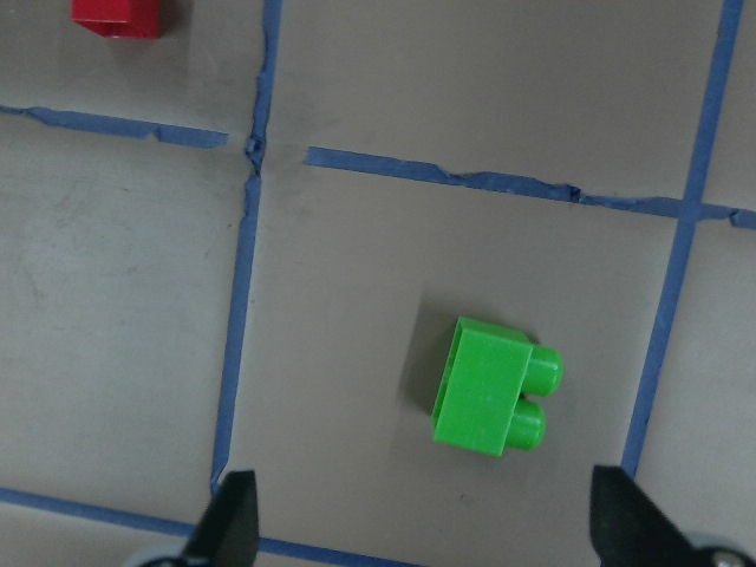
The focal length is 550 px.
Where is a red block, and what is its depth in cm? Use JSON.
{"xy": [111, 18], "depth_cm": 27.2}
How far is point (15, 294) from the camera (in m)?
0.333
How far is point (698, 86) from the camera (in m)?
0.285
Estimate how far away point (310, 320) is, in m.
0.320
